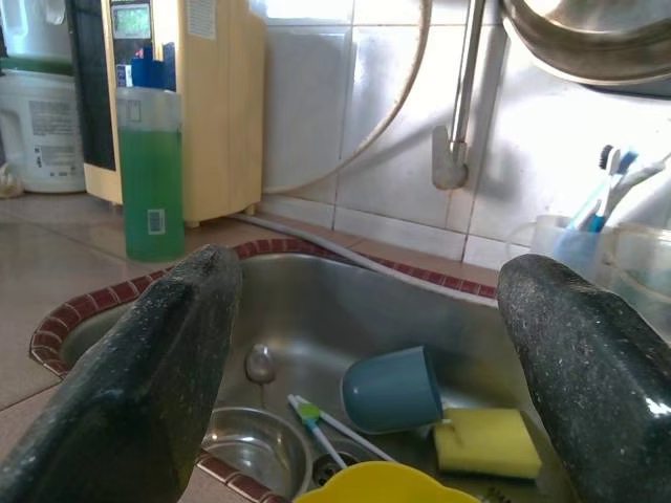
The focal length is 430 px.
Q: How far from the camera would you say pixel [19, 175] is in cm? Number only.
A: 64
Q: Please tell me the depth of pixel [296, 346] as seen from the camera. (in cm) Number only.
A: 55
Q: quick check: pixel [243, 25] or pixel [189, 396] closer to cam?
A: pixel [189, 396]
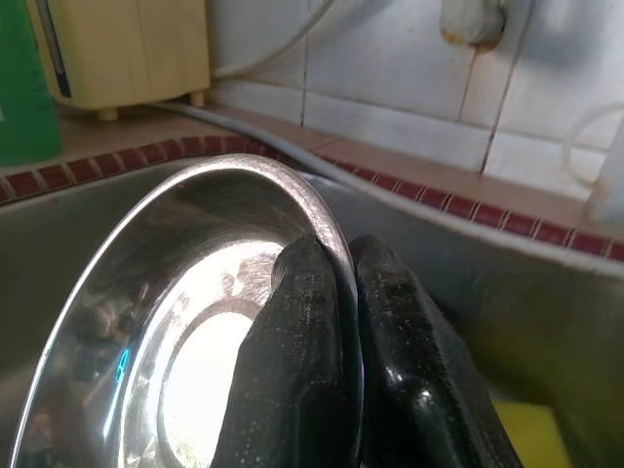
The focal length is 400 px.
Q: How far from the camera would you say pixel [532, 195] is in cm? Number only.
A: 29
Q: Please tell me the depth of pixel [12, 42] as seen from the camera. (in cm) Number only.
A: 25
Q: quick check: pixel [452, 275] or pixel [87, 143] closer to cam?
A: pixel [452, 275]
